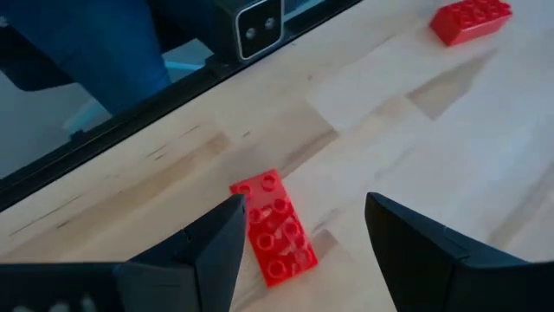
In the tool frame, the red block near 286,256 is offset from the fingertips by 0.8 centimeters to the left, 5.4 centimeters down and 3.5 centimeters forward.
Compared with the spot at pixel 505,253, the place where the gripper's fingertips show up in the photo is higher.
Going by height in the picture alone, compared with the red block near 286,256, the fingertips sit higher.
